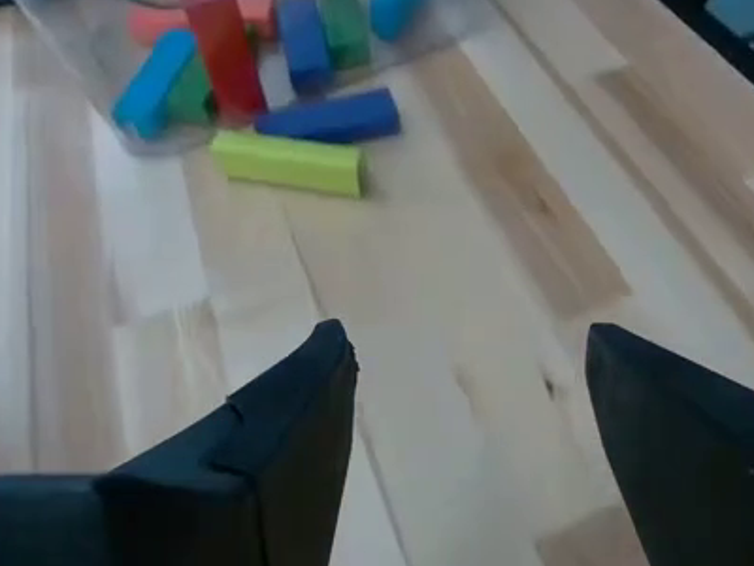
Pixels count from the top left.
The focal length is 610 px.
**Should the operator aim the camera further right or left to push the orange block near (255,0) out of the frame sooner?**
Right.

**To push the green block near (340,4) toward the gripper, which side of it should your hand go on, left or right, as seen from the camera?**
Left.

